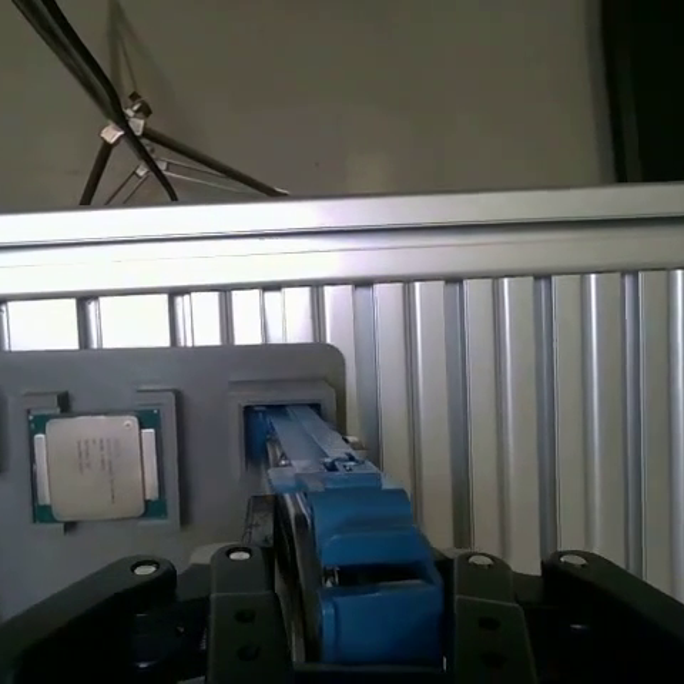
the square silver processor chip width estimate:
39 millimetres
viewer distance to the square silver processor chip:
236 millimetres
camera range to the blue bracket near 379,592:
100 millimetres
